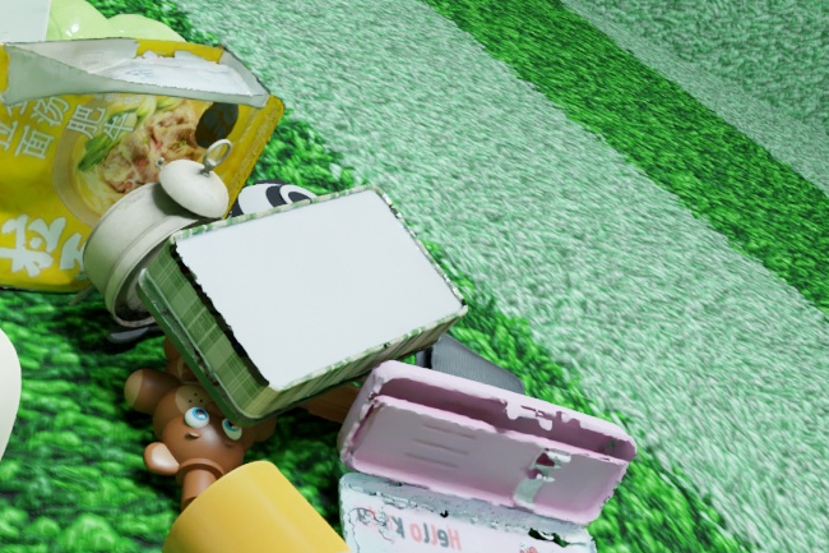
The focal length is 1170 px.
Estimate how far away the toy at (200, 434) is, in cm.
68.1
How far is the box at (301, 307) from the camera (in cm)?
71.8
